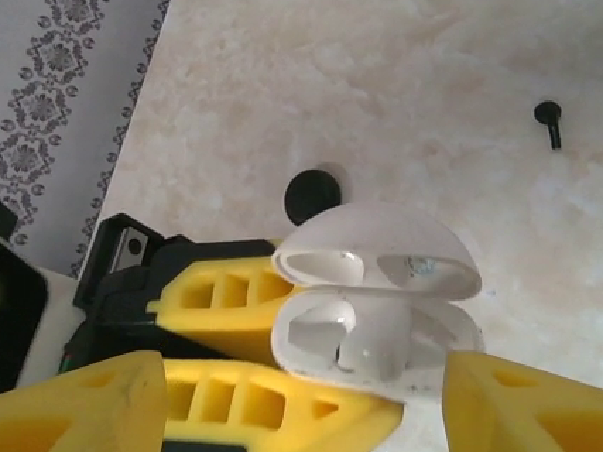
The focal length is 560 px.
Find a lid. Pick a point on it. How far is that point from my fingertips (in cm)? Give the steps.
Where the fingertips would meet: pixel (304, 378), depth ≈ 9.3 cm
Lid: pixel (380, 246), depth ≈ 11.9 cm
Ahead = object depth - fingertip depth = 11.9 - 9.3 = 2.6 cm
Right of the fingertips ≈ 1.6 cm
Down from the fingertips ≈ -1.9 cm
Distance = √(ahead² + right² + down²) = √(2.6² + 1.6² + (-1.9)²) = 3.6 cm
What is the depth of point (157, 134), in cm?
60.1
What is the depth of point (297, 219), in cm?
44.2
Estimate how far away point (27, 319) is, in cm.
14.0
